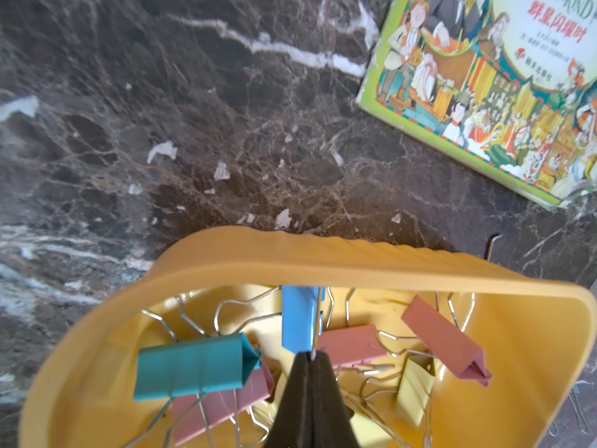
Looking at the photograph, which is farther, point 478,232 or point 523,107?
point 478,232

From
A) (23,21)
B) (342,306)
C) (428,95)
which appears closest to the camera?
(23,21)

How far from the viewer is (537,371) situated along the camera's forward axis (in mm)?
149

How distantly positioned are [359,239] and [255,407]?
0.358ft

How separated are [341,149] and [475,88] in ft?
0.269

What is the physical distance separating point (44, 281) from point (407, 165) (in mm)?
182

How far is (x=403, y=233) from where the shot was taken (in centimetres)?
15.5

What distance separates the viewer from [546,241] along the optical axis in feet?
0.639

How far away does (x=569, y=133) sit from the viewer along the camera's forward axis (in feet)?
0.495

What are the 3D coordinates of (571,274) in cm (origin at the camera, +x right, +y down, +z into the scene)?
(25.5, 4.4, 21.9)

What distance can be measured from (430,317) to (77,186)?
0.635 ft

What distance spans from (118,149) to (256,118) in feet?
0.187

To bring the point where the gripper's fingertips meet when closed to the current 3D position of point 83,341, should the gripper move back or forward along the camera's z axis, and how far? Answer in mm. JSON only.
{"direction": "back", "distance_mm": 36}

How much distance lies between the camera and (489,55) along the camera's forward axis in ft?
0.420

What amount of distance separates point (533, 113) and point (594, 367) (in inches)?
14.27

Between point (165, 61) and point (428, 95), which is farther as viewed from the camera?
point (428, 95)

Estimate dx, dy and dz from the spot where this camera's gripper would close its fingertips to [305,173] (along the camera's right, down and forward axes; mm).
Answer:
(-1, -74, 33)

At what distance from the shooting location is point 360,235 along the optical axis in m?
0.147

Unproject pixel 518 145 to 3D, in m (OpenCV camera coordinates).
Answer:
(0.135, -0.045, 0.146)

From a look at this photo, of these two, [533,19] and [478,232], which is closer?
[533,19]

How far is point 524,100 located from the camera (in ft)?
0.456

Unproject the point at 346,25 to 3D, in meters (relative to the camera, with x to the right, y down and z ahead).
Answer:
(0.022, -0.084, 0.112)

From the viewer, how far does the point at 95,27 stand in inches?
3.66

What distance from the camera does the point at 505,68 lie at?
132 mm

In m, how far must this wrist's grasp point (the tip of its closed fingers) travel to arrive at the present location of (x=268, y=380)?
0.057

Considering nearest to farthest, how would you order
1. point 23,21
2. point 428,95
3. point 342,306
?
point 23,21, point 428,95, point 342,306

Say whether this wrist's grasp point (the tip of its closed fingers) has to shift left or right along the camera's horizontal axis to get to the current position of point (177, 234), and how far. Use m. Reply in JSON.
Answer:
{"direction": "left", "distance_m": 0.062}
